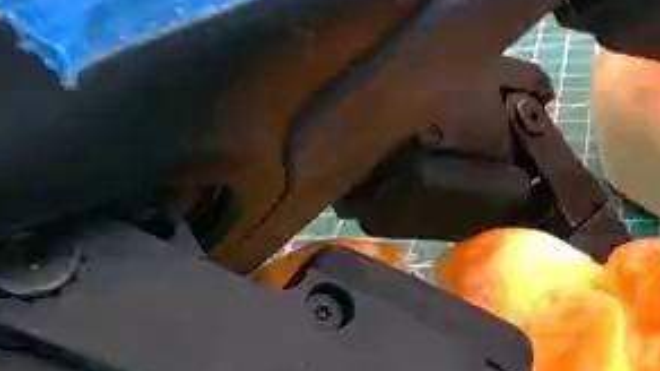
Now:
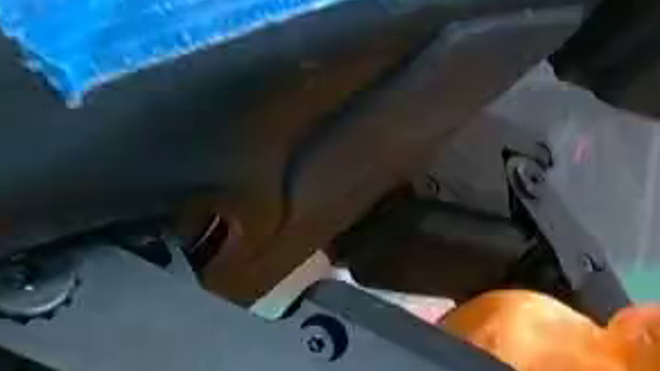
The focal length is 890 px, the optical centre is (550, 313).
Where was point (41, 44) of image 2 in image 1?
moved
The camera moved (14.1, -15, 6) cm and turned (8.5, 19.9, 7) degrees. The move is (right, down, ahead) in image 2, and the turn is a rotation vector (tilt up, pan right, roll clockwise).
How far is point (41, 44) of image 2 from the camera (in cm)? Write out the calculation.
In image 1: it moved, so can't triangulate
Depth by eye ~ 5.3 cm
